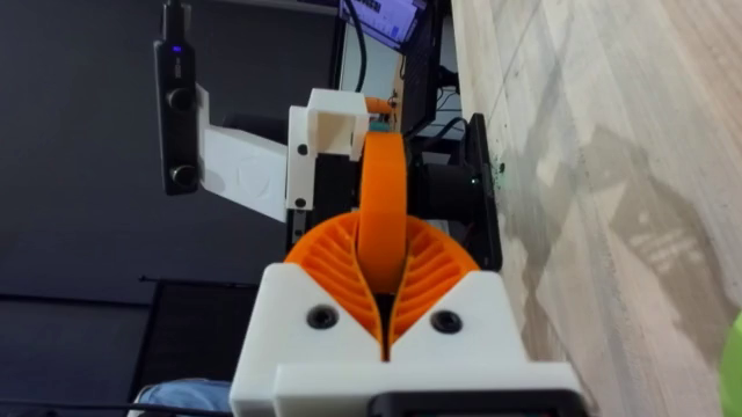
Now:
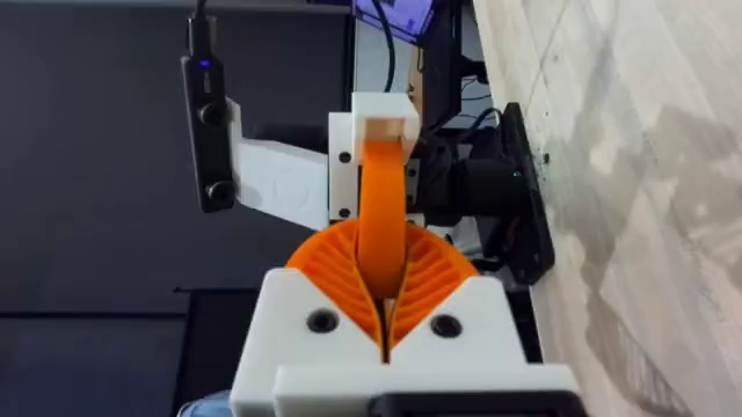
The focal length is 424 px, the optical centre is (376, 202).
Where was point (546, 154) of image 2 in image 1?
[502, 164]
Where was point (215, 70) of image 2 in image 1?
[186, 56]
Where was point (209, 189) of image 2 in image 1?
[173, 172]
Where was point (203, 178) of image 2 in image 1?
[168, 161]
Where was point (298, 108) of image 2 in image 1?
[281, 105]
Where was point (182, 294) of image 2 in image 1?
[148, 284]
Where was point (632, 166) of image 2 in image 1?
[569, 178]
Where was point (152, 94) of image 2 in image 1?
[133, 78]
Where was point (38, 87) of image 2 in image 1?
[13, 61]
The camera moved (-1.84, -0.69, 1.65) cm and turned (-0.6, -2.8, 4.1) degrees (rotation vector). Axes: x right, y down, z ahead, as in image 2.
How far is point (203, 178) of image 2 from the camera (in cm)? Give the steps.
In image 1: (168, 161)
Lens distortion: small
Corrected for the turn = (168, 161) rotated by (0.6, 2.8, -4.1) degrees = (190, 171)
Disparity in x = 190 - 203 = -13 px
Pixels from centre = 190 - 376 = -186 px
Depth = (focal length * move right - pixels from centre * move ahead) / disparity = (424 * (-1.84) - (-186) * 1.65) / (-13) = (-780.16 - (-306.9)) / (-13) = -473.26 / (-13) = 36.4 cm
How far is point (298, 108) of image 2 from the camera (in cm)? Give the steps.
In image 1: (281, 105)
Lens distortion: small
Corrected for the turn = (281, 105) rotated by (0.6, 2.8, -4.1) degrees = (296, 108)
Disparity in x = 296 - 298 = -2 px, too small to triangulate
Depth ≈ 268.2 cm
